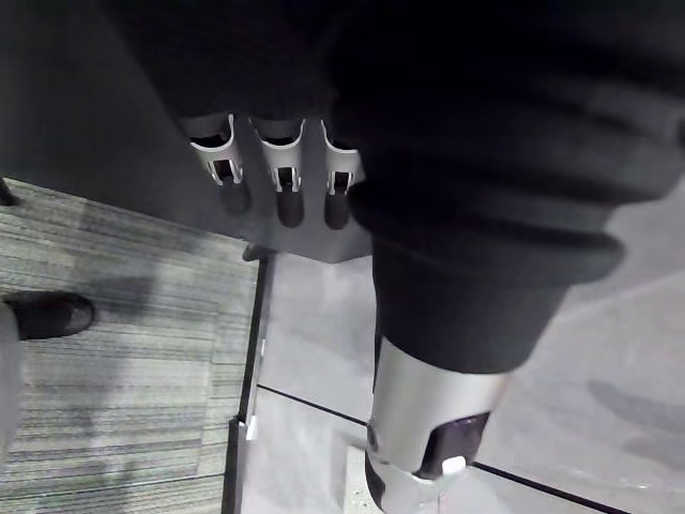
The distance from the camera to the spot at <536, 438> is twenty-four centimetres.
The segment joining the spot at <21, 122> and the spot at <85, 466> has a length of fifty-three centimetres.
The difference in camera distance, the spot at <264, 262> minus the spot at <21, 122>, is fifty centimetres.
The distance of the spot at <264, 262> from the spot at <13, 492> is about fifty-one centimetres.
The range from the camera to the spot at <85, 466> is forty-nine centimetres.
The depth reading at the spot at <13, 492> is forty-four centimetres.
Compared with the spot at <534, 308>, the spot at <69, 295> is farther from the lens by forty-four centimetres.
